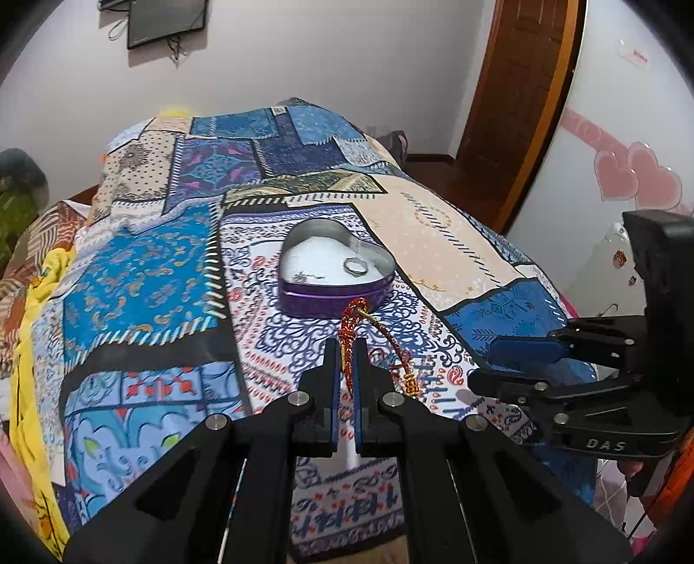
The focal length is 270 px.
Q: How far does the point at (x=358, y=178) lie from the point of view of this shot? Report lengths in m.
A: 0.408
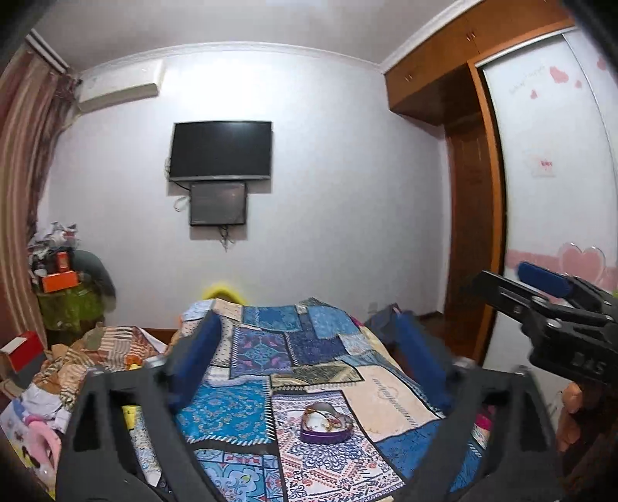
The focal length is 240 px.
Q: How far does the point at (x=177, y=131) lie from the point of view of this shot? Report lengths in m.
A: 1.318
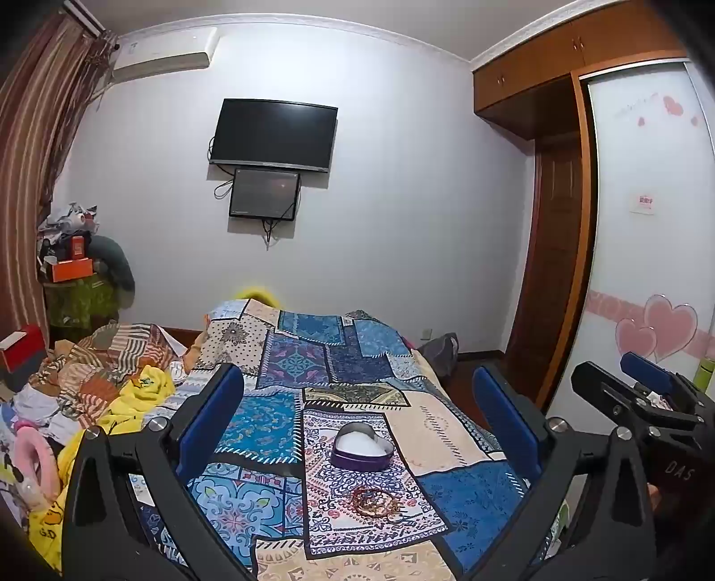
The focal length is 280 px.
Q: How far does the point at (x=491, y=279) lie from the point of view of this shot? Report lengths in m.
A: 2.050
